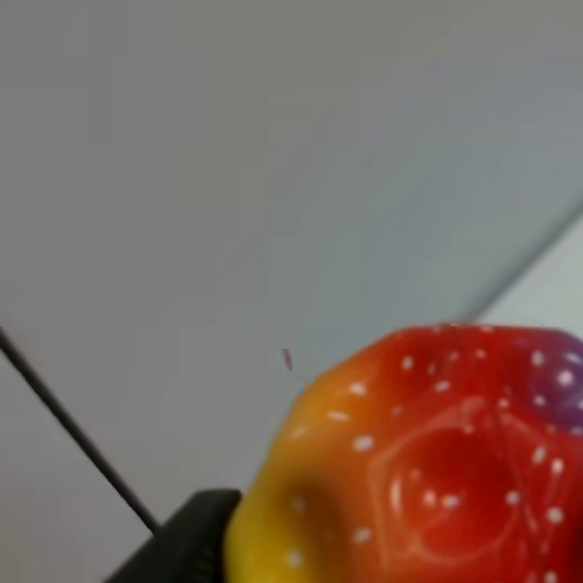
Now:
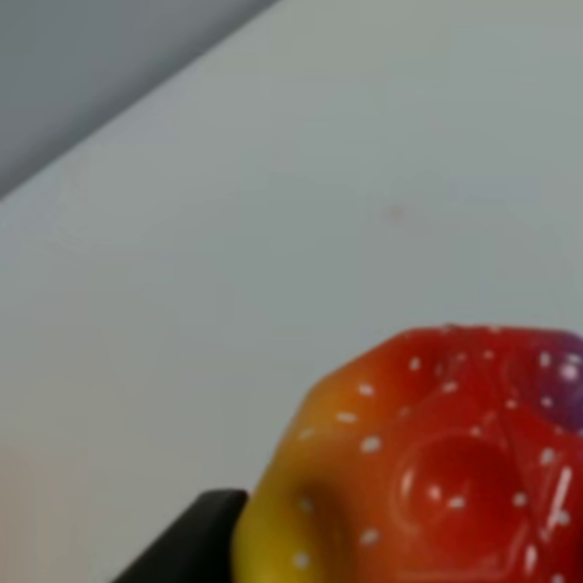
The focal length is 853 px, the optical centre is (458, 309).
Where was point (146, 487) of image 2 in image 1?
out of view
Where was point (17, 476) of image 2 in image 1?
out of view
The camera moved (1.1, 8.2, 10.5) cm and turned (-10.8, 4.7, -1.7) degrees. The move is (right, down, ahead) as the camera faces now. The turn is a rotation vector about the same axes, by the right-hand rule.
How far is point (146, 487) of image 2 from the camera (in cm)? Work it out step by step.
In image 1: out of view, so can't triangulate
Depth ≈ 26.5 cm
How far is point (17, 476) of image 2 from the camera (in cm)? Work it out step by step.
In image 1: out of view, so can't triangulate
Depth ≈ 27.7 cm
